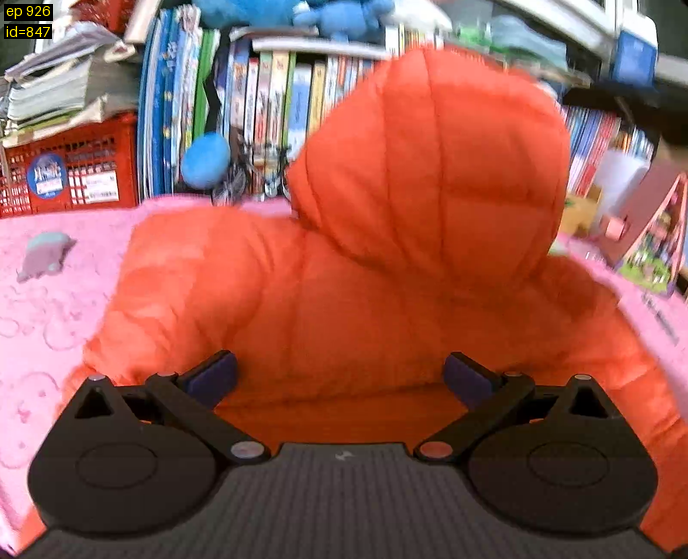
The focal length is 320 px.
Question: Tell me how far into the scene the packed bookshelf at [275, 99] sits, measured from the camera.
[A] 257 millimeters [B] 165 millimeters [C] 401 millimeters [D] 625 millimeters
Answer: C

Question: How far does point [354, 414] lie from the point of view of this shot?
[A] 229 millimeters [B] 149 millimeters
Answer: B

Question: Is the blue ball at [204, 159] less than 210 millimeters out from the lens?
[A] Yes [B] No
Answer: B

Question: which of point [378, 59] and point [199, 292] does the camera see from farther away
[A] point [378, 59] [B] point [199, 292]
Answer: A

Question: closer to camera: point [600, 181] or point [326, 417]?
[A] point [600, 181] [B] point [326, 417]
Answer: B

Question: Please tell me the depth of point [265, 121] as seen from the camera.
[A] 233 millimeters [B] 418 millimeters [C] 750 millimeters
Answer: B

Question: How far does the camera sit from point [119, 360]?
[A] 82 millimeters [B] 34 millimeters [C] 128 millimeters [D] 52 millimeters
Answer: C

